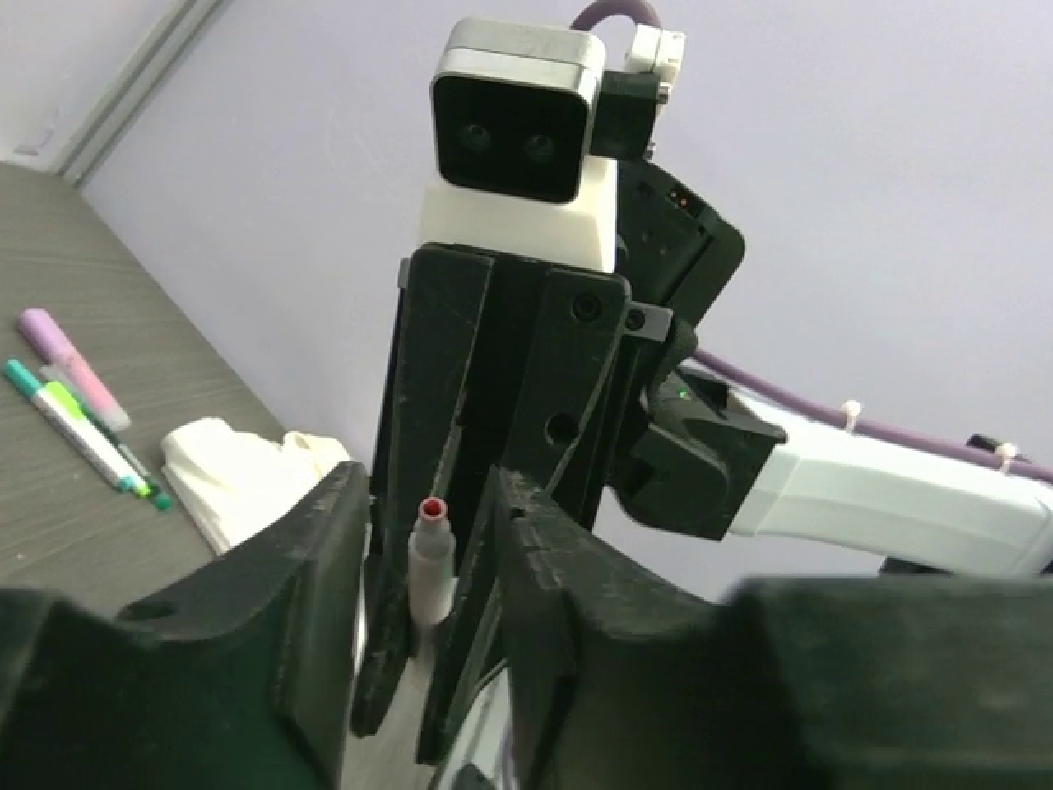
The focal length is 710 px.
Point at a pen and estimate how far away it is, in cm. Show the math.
Pixel: (74, 428)
Endpoints: (9, 361), (131, 486)
Apparent span = sqrt((131 - 9)**2 + (486 - 361)**2) = 175 px
True span ~ 12.2 cm
Depth = focal length * true span / apparent span = 710 * 12.2 / 175 = 49.5 cm
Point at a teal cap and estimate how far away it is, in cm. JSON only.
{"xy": [27, 382], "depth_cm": 49.5}
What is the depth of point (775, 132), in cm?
64.9
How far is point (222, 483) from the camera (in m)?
0.552
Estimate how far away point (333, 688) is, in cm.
11.7
